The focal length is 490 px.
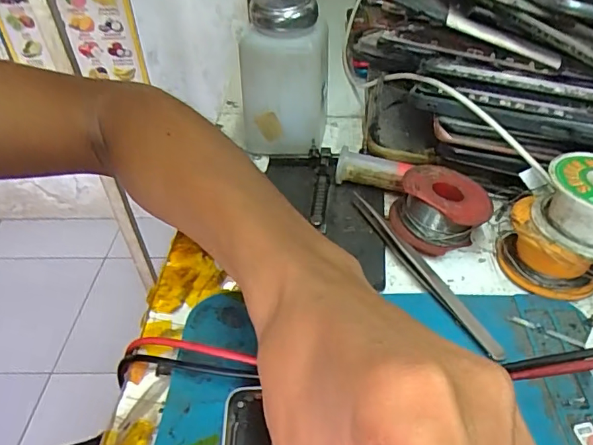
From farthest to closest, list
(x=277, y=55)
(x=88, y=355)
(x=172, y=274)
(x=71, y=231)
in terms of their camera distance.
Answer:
(x=71, y=231)
(x=88, y=355)
(x=277, y=55)
(x=172, y=274)

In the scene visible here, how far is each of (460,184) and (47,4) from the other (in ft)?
3.19

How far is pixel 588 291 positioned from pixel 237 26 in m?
1.44

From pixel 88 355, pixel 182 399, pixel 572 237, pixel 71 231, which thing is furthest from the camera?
pixel 71 231

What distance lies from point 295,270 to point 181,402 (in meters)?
0.08

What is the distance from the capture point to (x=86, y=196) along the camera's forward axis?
177.1 centimetres

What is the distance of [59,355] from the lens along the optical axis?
1574mm

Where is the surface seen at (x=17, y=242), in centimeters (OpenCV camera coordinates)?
(-95.9, 7.1, 175.2)

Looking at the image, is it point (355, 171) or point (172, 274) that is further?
point (355, 171)

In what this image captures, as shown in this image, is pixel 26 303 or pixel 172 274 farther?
pixel 26 303

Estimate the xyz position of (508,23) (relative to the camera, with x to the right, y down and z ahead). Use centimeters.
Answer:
(13.6, -12.8, 31.1)

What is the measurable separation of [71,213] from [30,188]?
0.507 feet

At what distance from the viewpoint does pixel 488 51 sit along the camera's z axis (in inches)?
12.86

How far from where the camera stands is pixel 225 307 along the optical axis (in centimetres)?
24.9

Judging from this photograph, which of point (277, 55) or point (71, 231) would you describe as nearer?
point (277, 55)

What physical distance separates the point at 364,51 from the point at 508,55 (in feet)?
0.48

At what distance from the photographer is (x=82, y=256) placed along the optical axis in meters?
1.65

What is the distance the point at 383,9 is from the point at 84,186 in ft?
4.72

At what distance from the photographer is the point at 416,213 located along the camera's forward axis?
0.899ft

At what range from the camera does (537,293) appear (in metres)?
0.25

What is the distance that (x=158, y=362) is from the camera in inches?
8.76

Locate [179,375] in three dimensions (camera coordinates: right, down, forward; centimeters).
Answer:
(-5.2, 6.8, 22.1)

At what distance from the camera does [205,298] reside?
0.26 m
